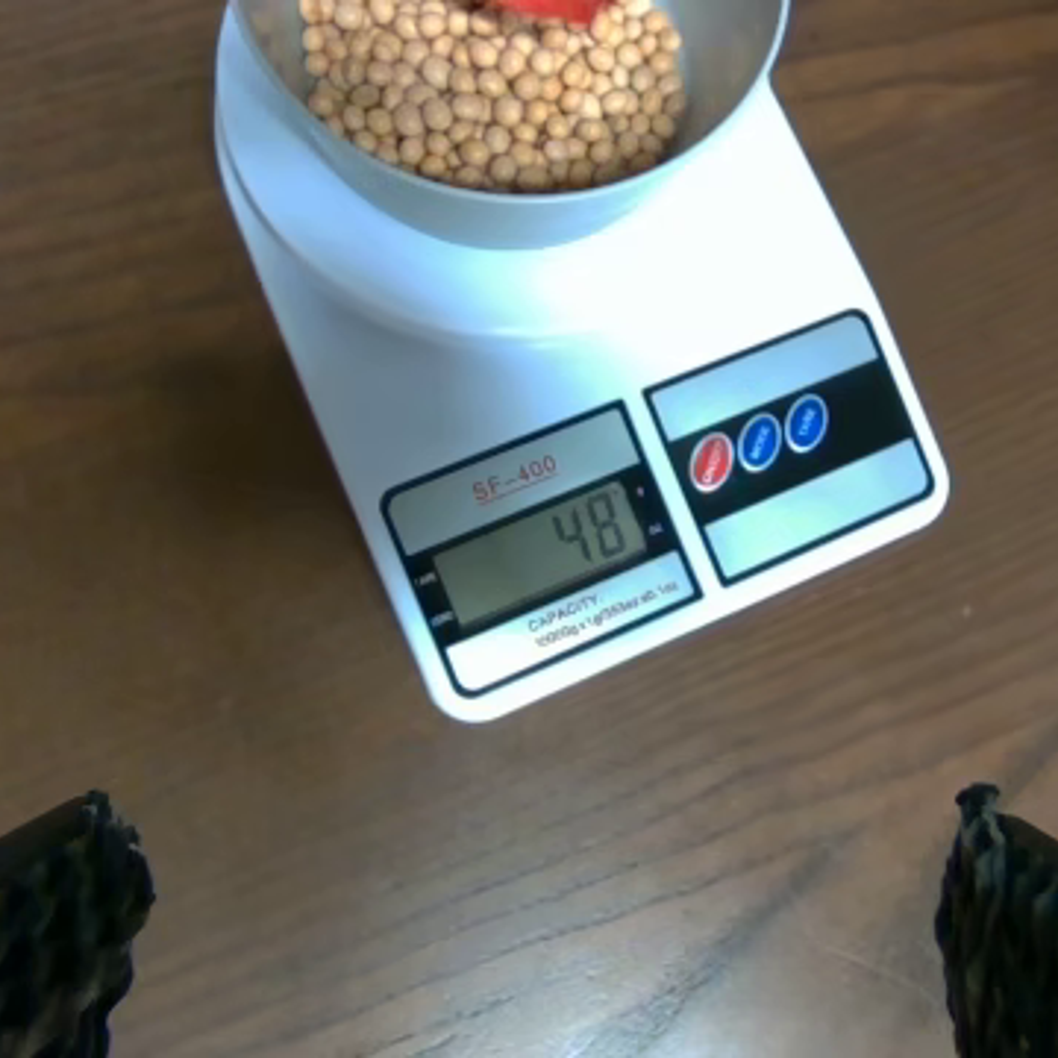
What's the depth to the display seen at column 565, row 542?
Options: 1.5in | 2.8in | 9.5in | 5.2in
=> 9.5in
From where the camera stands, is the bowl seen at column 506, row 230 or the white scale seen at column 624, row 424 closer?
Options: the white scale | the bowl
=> the bowl
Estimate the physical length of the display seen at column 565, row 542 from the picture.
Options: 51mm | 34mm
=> 51mm
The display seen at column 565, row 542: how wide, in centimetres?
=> 2.0cm
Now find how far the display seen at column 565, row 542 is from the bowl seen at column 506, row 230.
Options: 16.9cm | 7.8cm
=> 7.8cm
